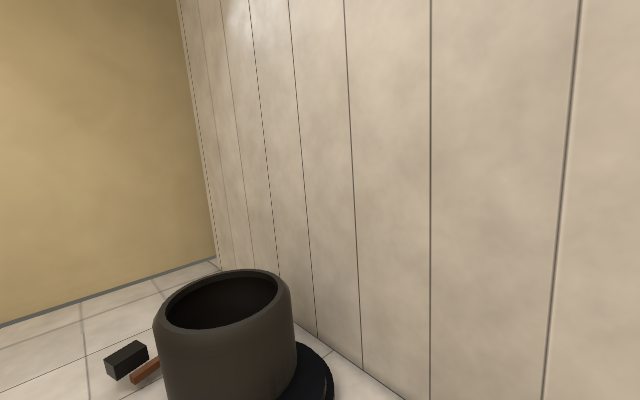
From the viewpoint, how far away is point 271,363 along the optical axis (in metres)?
0.653

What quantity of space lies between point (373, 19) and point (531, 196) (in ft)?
1.469

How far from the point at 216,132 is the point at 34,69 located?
788mm

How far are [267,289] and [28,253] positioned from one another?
116.9cm

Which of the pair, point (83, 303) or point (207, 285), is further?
point (83, 303)

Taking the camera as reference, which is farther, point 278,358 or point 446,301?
point 278,358

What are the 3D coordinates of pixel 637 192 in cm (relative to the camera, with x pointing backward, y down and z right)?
(-35.1, -0.9, 39.7)

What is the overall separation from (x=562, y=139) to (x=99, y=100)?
1727 mm

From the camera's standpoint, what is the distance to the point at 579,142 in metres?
0.382

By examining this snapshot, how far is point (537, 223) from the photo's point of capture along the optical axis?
17.11 inches

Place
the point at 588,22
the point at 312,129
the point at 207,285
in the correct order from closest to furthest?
1. the point at 588,22
2. the point at 312,129
3. the point at 207,285

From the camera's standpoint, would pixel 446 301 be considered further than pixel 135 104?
No

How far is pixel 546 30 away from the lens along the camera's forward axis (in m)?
0.386

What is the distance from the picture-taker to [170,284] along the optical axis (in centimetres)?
144.1

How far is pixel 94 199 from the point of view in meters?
1.365

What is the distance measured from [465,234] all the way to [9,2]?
1839 mm

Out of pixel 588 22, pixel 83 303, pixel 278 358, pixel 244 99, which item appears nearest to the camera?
pixel 588 22

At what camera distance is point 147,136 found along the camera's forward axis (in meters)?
1.485

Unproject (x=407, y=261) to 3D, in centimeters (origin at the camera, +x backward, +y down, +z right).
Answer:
(-62.7, 13.7, 19.5)

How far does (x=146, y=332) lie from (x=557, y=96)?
135.7 cm

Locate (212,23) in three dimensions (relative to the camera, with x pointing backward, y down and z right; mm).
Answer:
(-1095, -687, -418)

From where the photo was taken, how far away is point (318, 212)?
0.828m

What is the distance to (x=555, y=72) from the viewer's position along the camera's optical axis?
0.387 m
